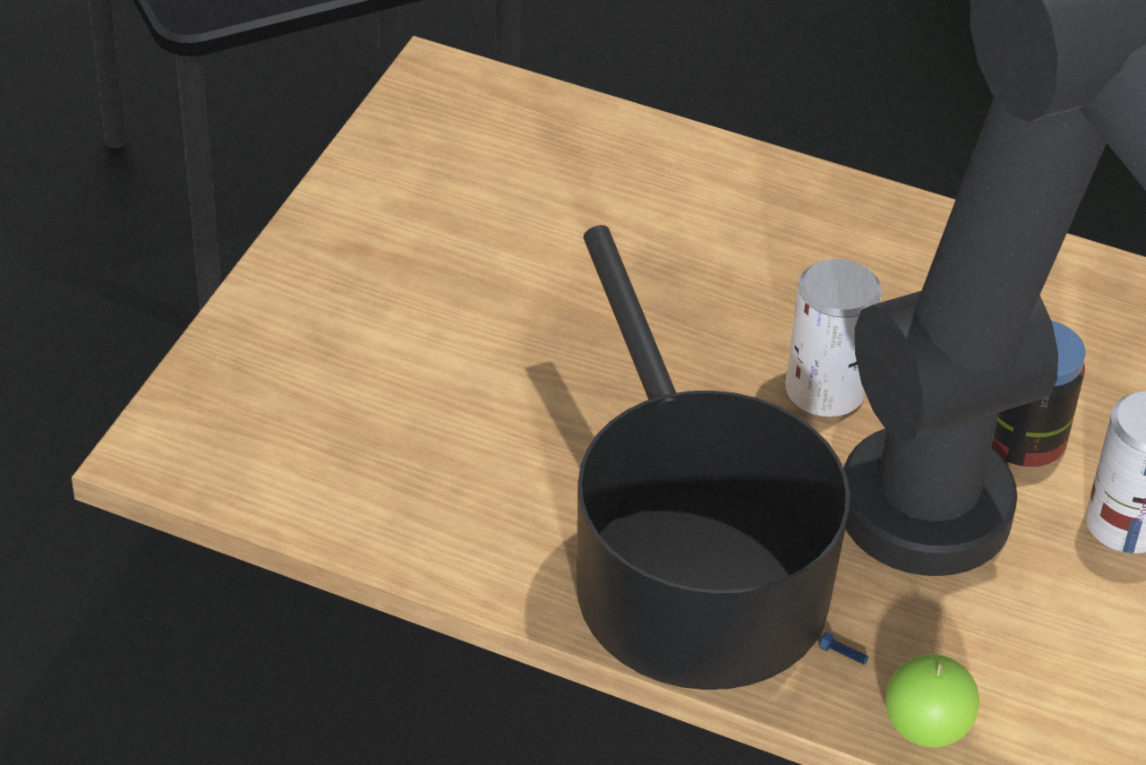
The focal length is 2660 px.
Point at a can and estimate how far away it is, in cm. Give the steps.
Location: (828, 337)
Edge pixels: (823, 415), (843, 259)
Span in the image = sqrt((843 - 823)^2 + (415 - 259)^2) = 157 px
Actual span: about 13.2 cm
Depth = focal length * actual span / span in the image = 2660 * 13.2 / 157 = 223.6 cm
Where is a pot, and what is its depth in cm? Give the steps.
Location: (703, 522)
Edge pixels: (584, 455), (839, 461)
Span in the image = sqrt((839 - 584)^2 + (461 - 455)^2) = 255 px
Actual span: about 19.0 cm
Depth = focal length * actual span / span in the image = 2660 * 19.0 / 255 = 198.2 cm
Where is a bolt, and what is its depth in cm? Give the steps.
Location: (842, 648)
Edge pixels: (821, 638), (866, 661)
Span in the image = sqrt((866 - 821)^2 + (661 - 638)^2) = 51 px
Actual span: about 3.7 cm
Depth = focal length * actual span / span in the image = 2660 * 3.7 / 51 = 193.0 cm
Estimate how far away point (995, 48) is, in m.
1.667
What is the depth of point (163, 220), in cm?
332.7
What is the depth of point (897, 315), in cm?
191.9
